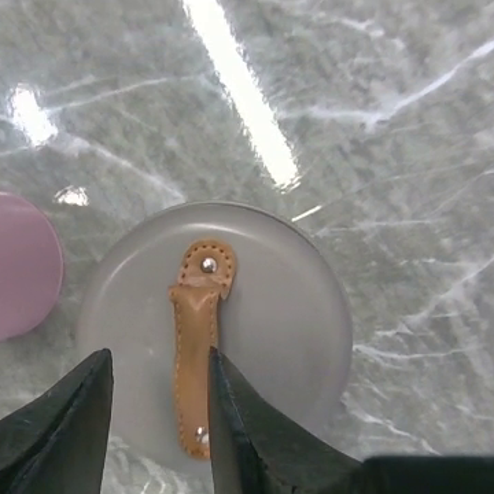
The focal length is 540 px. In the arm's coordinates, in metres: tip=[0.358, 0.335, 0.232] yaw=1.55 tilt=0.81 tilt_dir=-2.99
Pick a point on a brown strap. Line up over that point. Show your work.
Brown strap: pixel (194, 347)
Spot straight below the gripper: (183, 339)
Gap right in the image ≈ 0.003 m
Gap up in the image ≈ -0.004 m
Image right, in the arm's axes = (cos(yaw), sin(yaw)) = (cos(1.55), sin(1.55)) = (0.021, 1.000)
Image up, in the arm's axes = (-sin(yaw), cos(yaw)) = (-1.000, 0.021)
Move = gap right * image right + gap up * image up = 0.003 * (0.021, 1.000) + (-0.004) * (-1.000, 0.021) = (0.004, 0.003) m
New position = tip + move = (0.358, 0.335) + (0.004, 0.003) = (0.362, 0.338) m
Length of the move = sqrt(0.004^2 + 0.003^2) = 0.005 m
Lined up before the move (within 0.02 m)? 0.005 < 0.02, so yes
